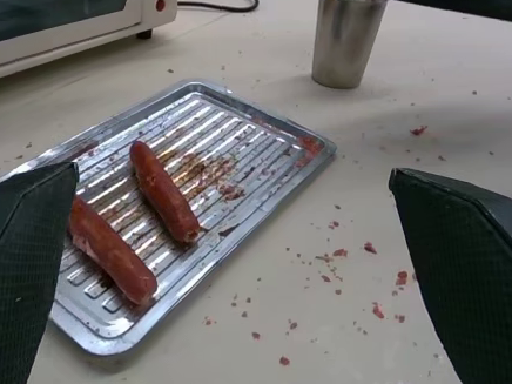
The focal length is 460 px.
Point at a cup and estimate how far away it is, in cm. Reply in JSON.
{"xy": [347, 34], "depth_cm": 40.5}
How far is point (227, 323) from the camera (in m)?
0.22
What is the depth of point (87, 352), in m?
0.20
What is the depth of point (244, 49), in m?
0.51
